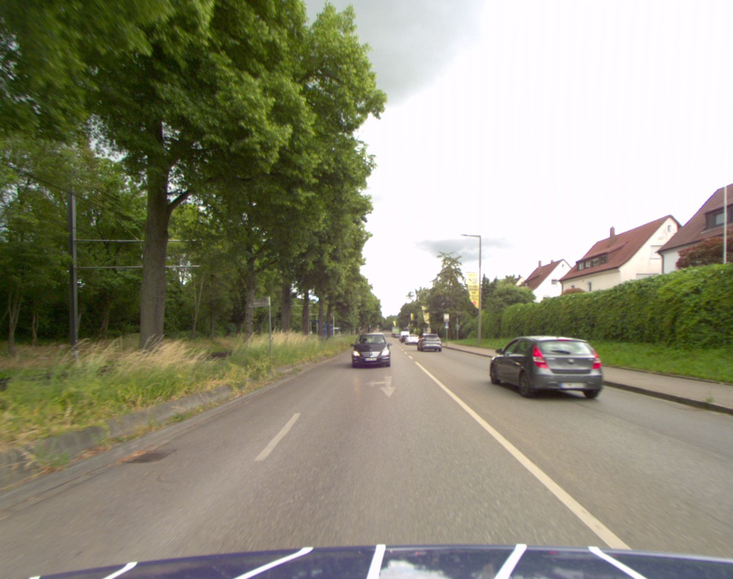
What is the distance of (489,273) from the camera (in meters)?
61.4

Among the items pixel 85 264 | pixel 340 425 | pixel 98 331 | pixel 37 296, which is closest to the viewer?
pixel 340 425

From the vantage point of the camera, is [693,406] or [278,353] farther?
[278,353]

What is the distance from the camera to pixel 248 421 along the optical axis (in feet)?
26.5

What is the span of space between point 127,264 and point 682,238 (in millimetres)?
41701

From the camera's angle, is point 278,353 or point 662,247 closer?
point 278,353

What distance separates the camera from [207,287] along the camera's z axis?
157 ft

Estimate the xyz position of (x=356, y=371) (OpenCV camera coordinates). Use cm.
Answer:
(-39, 363, 1782)

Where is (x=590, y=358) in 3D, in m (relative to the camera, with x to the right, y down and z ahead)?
(4.54, 1.41, 8.09)

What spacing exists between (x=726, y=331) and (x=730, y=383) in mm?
3332

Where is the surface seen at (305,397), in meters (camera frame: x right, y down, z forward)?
(-1.60, 2.93, 10.97)

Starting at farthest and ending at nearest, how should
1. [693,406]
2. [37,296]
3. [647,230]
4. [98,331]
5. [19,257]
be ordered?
[647,230]
[98,331]
[37,296]
[19,257]
[693,406]

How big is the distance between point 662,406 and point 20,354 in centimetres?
2847

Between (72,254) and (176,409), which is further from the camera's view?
(72,254)

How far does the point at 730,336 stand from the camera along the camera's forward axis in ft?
42.1

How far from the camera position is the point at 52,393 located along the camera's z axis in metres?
6.68

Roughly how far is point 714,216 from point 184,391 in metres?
35.9

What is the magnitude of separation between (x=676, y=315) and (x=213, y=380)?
53.5 ft

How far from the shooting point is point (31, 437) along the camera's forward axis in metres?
5.37

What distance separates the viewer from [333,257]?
1087 inches

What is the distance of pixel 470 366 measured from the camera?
18843mm

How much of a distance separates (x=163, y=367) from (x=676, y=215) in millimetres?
45595

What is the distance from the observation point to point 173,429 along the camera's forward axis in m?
7.00
